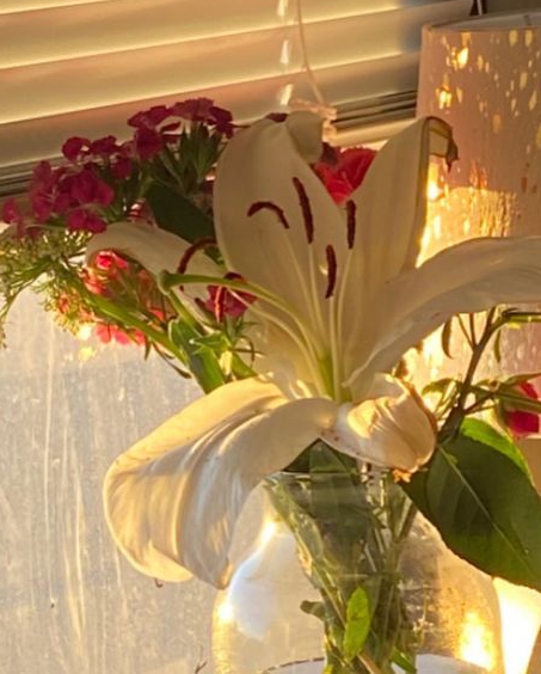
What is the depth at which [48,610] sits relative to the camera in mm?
1273

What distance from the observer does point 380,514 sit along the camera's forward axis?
39.7 inches

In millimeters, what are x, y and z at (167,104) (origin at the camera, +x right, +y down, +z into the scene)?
(-68, -153, 1250)

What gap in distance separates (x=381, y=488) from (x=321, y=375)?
68 millimetres

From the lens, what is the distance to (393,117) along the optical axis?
1.42m

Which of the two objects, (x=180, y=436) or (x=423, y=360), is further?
(x=423, y=360)

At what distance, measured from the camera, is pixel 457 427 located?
1013mm

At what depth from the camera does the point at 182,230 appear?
1011mm

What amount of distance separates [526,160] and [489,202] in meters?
0.04

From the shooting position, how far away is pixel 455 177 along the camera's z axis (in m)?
1.19

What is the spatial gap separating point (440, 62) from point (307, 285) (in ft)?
0.87

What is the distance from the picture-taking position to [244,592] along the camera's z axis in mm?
1045

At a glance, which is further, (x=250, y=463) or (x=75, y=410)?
(x=75, y=410)

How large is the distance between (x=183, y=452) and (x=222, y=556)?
0.25 feet

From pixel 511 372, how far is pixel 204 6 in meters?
0.33

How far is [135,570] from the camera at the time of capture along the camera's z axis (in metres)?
1.33

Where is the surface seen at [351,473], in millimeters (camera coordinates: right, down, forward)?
(43, 72, 997)

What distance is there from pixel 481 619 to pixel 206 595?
38cm

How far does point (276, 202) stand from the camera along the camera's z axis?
39.4 inches

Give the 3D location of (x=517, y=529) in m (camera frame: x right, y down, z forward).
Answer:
(0.13, 0.10, 0.98)

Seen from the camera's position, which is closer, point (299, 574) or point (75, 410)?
point (299, 574)
